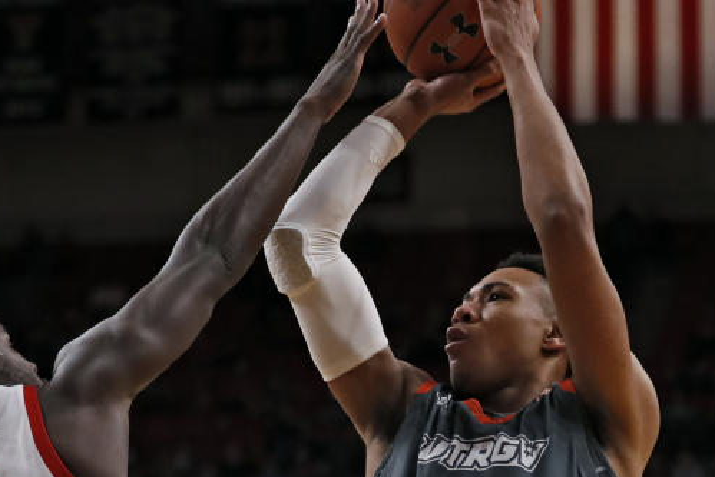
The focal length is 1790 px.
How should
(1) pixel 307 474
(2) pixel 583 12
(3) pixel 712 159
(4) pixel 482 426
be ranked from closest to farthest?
1. (4) pixel 482 426
2. (2) pixel 583 12
3. (1) pixel 307 474
4. (3) pixel 712 159

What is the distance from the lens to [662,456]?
1789 centimetres

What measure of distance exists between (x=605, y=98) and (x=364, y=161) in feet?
34.1

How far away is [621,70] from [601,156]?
907cm

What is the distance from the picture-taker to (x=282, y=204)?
142 inches

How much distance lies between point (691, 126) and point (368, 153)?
1955 centimetres

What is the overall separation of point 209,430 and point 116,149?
5.25m

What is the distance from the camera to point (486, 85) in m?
4.22

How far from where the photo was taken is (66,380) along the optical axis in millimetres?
3170

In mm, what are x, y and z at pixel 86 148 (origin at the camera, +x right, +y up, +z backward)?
(-3642, 1218, -23991)

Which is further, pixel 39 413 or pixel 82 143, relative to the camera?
pixel 82 143

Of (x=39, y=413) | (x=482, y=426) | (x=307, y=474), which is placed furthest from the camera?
(x=307, y=474)

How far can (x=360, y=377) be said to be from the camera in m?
3.84

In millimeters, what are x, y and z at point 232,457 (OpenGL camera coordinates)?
(-1364, -2403, -19505)

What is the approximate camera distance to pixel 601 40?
14.2m

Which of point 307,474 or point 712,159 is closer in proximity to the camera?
point 307,474

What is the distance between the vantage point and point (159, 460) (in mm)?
19906

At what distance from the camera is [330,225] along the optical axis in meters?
3.93

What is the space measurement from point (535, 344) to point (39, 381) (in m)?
1.08

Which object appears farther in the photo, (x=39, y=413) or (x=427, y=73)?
(x=427, y=73)

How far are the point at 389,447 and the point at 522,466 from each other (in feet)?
1.14

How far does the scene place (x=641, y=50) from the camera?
1433cm

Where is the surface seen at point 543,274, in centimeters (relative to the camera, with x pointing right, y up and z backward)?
(41, -8, -397)
